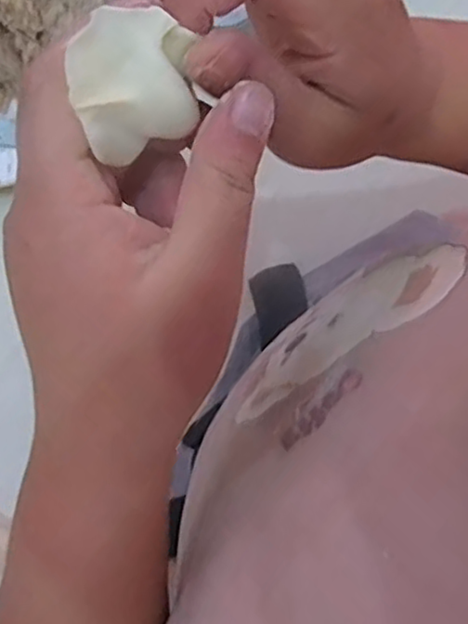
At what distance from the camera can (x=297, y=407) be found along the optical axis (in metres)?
0.252

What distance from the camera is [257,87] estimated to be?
7.07 inches

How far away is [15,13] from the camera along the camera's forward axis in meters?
0.403

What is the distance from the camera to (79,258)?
17.2cm

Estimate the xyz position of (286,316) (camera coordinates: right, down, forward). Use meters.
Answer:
(0.026, 0.000, 0.374)

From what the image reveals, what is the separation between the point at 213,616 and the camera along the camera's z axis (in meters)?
0.205

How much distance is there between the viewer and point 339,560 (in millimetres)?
200

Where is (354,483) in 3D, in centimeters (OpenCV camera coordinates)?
(3.2, 4.8, 21.0)

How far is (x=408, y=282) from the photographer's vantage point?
26.5cm

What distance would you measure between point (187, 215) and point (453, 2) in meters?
0.419

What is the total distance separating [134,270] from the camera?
0.176 meters

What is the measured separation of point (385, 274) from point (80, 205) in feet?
0.516

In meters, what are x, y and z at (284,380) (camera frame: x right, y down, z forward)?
(0.018, 0.025, 0.278)

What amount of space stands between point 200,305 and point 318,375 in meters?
0.090

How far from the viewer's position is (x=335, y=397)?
0.789ft
